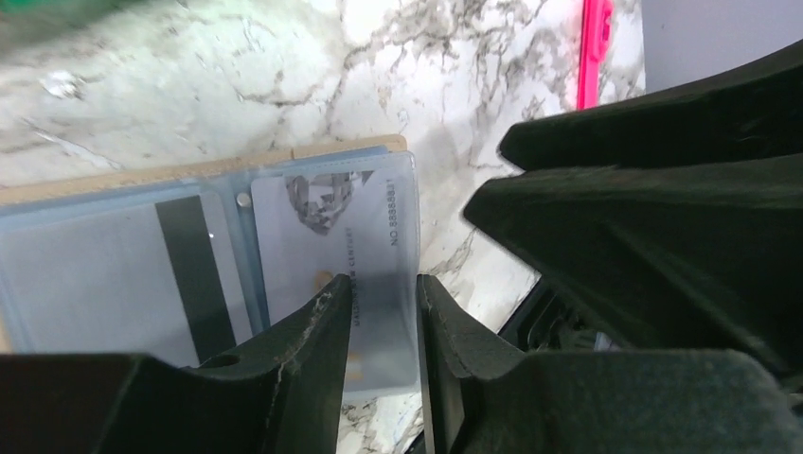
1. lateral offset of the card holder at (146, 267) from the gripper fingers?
69 mm left
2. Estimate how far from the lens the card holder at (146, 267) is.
120 mm
